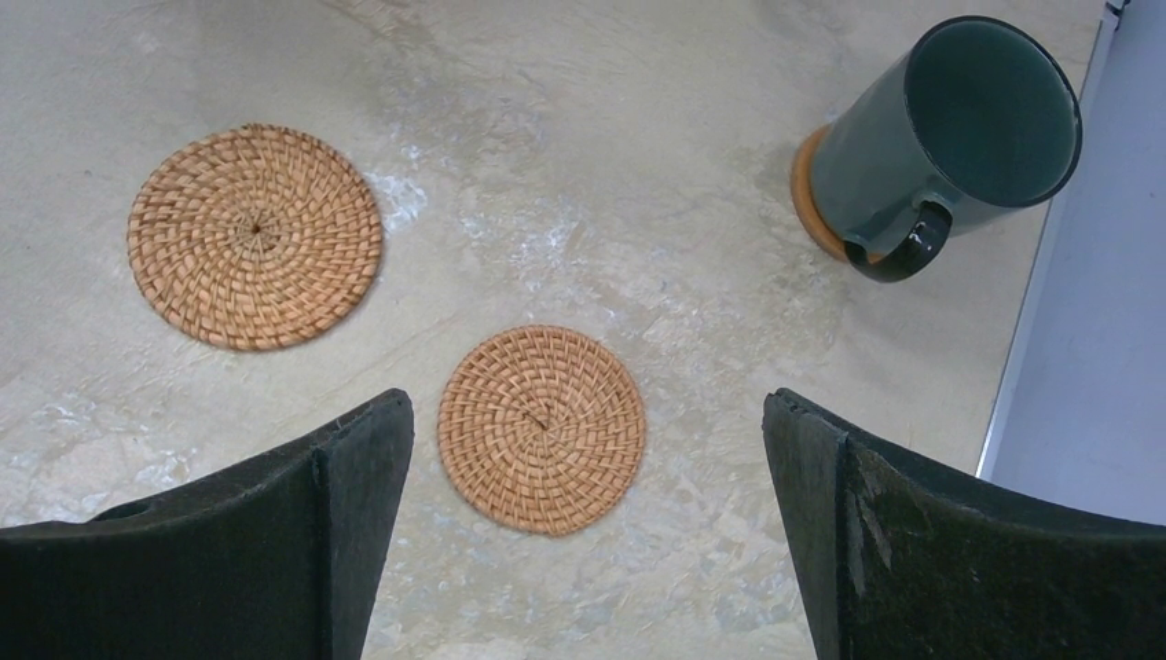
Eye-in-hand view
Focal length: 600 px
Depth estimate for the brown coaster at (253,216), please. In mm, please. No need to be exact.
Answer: Depth: 273 mm.
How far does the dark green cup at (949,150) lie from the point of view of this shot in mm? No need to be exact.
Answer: That's 325 mm.
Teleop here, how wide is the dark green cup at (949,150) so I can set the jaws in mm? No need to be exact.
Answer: 79 mm, roughly.
